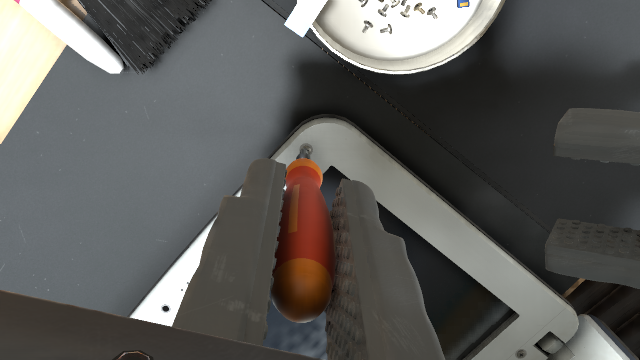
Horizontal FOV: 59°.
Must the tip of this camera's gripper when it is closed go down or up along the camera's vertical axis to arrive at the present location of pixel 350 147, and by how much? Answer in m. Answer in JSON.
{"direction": "up", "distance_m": 0.022}

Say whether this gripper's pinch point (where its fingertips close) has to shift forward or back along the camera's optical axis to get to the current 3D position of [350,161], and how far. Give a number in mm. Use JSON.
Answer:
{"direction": "forward", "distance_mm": 72}

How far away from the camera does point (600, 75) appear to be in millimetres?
259

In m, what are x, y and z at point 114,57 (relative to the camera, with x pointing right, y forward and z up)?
(-0.090, 0.246, 0.054)

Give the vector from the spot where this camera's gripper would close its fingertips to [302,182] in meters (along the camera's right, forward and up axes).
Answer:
(-0.001, 0.004, 0.007)

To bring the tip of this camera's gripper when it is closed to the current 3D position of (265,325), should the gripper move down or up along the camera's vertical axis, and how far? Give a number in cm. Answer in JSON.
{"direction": "down", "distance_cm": 1.8}

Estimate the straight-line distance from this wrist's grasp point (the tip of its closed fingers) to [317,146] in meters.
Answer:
0.073

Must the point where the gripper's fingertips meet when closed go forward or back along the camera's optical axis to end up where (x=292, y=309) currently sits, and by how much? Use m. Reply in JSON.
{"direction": "back", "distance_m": 0.054}

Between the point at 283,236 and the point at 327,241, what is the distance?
1.2cm

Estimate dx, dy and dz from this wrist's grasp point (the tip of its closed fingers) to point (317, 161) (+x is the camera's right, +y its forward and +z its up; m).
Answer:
(0.004, 0.072, 0.016)

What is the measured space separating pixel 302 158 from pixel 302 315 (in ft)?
0.304

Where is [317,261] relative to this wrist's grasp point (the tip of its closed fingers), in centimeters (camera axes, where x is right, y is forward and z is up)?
(0.4, -4.7, -1.2)

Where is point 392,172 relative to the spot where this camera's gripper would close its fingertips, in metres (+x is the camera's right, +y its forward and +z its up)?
(0.038, 0.074, 0.011)

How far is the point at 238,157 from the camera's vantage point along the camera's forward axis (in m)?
0.271

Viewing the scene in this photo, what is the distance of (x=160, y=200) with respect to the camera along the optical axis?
0.278 meters

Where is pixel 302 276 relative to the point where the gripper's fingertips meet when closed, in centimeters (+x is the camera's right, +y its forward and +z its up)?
(0.1, -5.3, -1.5)

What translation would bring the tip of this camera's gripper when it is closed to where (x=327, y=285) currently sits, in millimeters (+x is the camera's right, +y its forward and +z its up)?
(7, -50, -18)

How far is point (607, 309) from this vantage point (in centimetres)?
44.7

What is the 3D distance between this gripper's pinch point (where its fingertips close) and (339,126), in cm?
7.5
